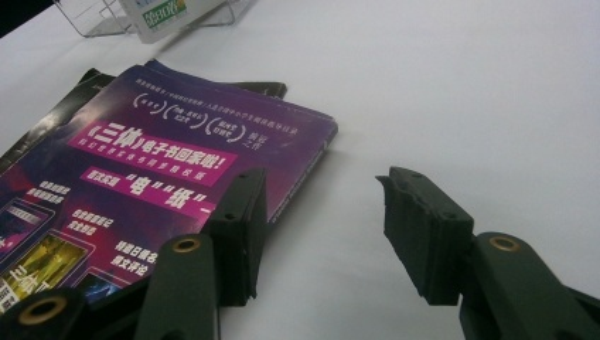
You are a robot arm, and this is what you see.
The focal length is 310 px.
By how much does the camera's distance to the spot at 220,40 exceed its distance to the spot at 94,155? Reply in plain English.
Estimated 9cm.
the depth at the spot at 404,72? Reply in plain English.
22cm or so.
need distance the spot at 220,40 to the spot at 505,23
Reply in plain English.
About 25cm apart.
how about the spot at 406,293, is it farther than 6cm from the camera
Yes
